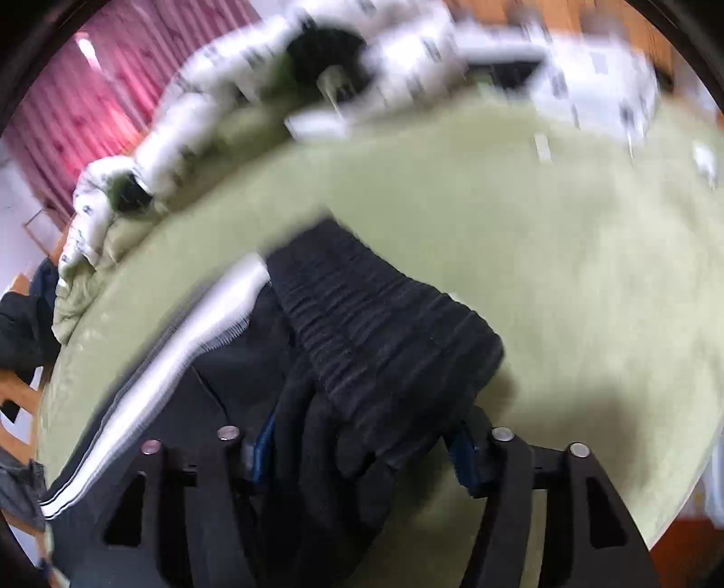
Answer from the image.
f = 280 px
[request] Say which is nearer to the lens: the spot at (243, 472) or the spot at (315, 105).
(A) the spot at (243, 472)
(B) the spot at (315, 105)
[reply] A
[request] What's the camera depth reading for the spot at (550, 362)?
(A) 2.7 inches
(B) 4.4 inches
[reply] B
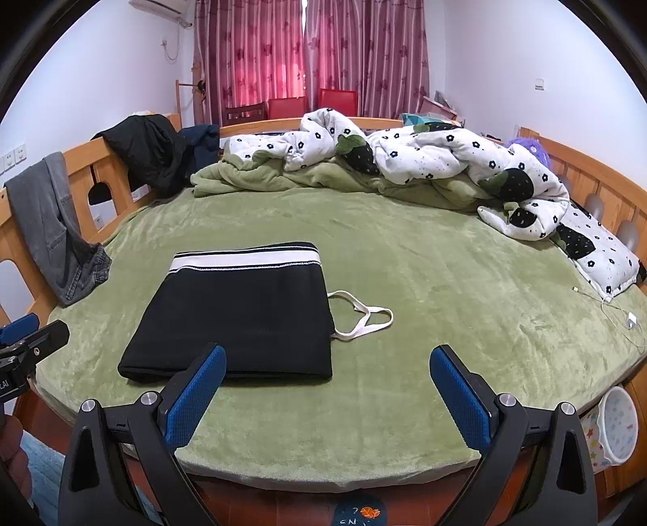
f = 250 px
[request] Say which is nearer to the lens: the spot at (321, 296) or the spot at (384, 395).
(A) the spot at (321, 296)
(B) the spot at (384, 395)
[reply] B
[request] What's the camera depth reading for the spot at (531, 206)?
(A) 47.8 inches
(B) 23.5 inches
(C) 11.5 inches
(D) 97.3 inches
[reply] B
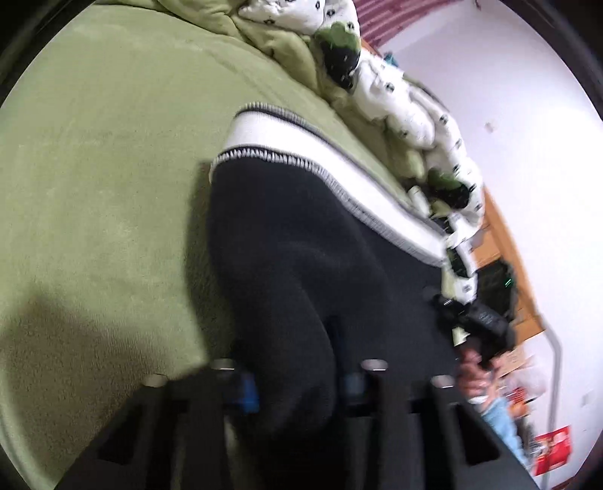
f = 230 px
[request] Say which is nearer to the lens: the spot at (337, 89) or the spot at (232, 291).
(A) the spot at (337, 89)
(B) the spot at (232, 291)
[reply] B
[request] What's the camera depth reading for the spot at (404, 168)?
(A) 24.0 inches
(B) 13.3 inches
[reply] A
